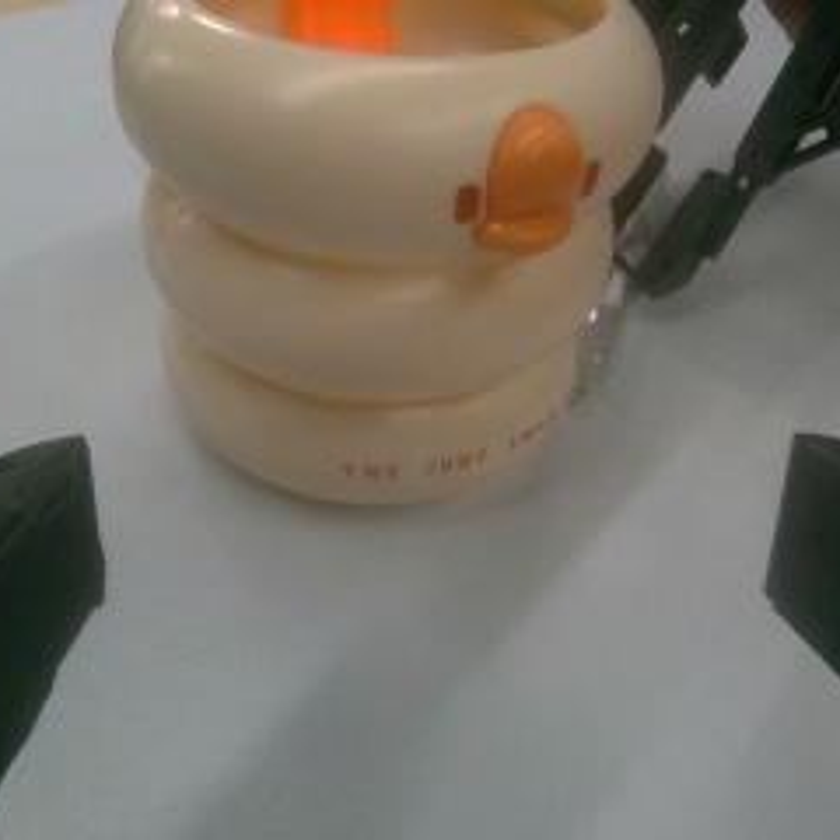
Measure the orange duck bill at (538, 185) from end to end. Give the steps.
Real size ~ 2.1 cm
Endpoints: (521, 254), (556, 114)
Size in pixels = sqrt((556 - 521)**2 + (254 - 114)**2) = 144 px
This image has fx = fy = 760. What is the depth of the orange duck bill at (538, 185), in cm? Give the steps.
Distance = focal length * real size / size in pixels = 760 * 2.1 / 144 = 11.1 cm
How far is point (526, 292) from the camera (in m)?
0.140
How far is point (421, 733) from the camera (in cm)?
14.5
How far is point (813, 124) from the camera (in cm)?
20.4
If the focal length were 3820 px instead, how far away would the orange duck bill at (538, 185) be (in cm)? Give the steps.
Distance = focal length * real size / size in pixels = 3820 * 2.1 / 144 = 55.7 cm
